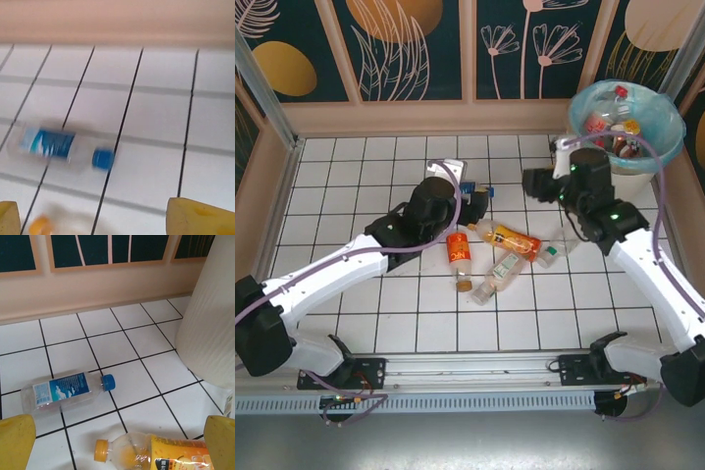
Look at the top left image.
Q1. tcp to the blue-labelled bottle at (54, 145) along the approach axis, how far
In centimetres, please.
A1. 26.8

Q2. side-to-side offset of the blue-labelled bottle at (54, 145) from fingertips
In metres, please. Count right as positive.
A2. -0.048

